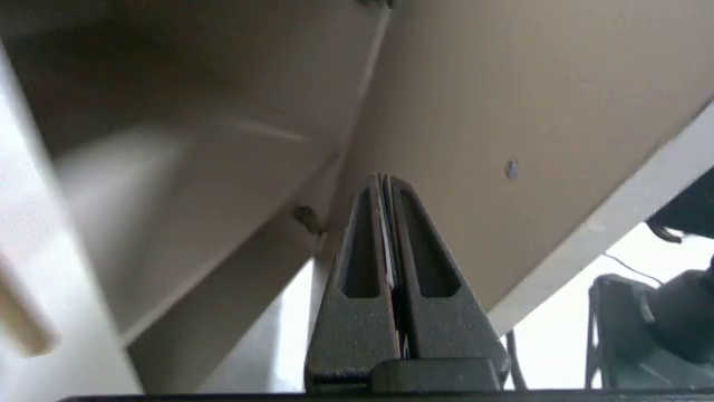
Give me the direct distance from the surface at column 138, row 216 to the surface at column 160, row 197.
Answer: 3.4 centimeters
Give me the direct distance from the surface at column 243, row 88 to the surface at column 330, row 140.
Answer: 16.2 centimeters
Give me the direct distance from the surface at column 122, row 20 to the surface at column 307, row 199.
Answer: 41.7 centimeters
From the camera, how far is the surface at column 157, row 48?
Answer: 57.9 centimeters
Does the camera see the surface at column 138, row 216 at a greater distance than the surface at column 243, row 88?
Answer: No
